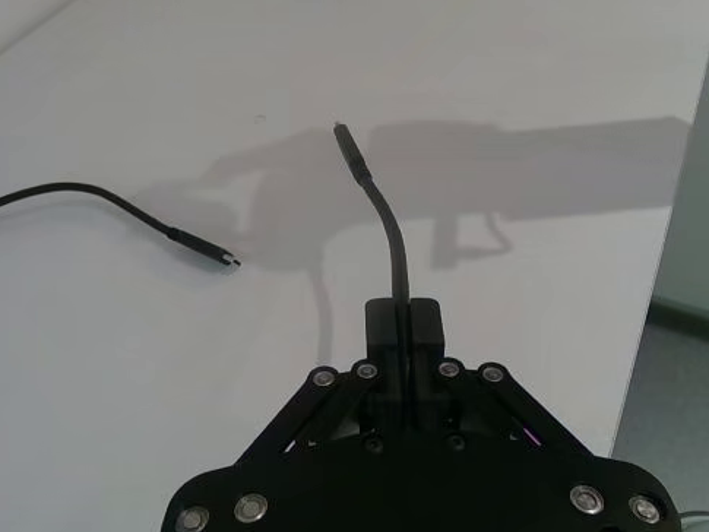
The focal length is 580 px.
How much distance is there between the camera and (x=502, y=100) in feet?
1.12

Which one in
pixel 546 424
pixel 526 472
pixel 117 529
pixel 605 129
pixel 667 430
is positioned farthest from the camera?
pixel 667 430

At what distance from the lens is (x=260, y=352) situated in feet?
0.80

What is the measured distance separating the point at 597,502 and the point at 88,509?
17.3cm

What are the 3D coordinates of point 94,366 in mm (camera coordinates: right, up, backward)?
(-106, -41, -240)

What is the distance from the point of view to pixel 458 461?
0.360 ft

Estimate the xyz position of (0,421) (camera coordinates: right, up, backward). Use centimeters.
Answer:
(-13.4, -5.9, -22.5)

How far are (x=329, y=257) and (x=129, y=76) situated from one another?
0.22m

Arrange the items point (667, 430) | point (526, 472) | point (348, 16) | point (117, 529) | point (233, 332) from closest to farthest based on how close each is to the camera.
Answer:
1. point (526, 472)
2. point (117, 529)
3. point (233, 332)
4. point (348, 16)
5. point (667, 430)

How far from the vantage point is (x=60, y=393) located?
23.2 centimetres

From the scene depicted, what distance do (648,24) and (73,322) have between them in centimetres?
39.4

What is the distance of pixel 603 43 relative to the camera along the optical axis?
0.37 m

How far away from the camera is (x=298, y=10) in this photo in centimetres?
45.9

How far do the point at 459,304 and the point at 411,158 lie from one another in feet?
0.34

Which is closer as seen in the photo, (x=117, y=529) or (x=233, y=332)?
(x=117, y=529)

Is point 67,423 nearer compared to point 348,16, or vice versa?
point 67,423

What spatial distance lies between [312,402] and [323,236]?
0.498 ft

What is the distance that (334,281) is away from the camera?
266 millimetres

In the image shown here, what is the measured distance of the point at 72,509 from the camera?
0.20m

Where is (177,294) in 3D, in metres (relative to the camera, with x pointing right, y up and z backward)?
(-0.080, -0.013, -0.264)

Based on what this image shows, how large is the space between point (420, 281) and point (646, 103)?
0.18 meters

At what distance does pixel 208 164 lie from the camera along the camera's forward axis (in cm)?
32.7

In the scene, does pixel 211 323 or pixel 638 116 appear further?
pixel 638 116
